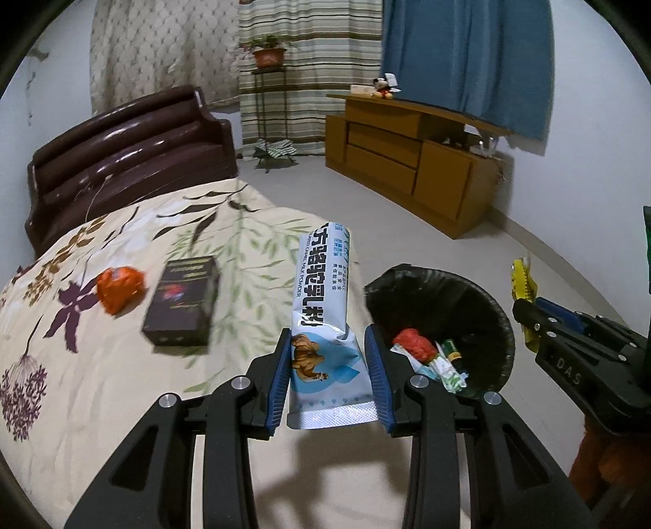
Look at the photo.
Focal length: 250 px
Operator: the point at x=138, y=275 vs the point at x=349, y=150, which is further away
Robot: The more distant is the point at x=349, y=150.
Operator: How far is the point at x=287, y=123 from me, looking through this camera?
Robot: 201.1 centimetres.
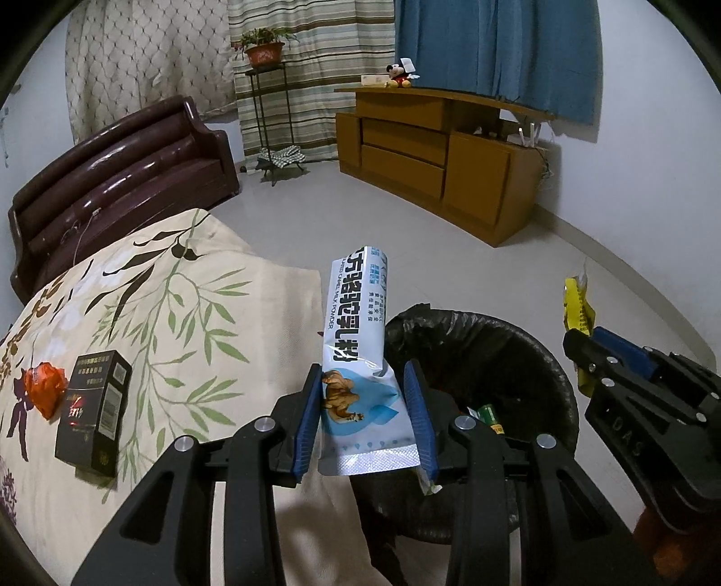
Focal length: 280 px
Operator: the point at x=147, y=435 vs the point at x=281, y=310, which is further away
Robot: The more distant is the point at x=281, y=310.
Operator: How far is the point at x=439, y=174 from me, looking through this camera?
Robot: 124.5 centimetres.
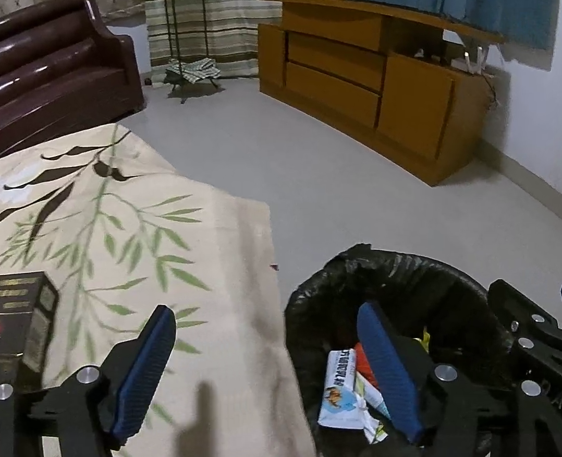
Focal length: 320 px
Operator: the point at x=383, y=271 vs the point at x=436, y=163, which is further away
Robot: The more distant is the point at x=436, y=163.
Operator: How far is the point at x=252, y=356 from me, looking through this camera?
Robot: 15.0 centimetres.
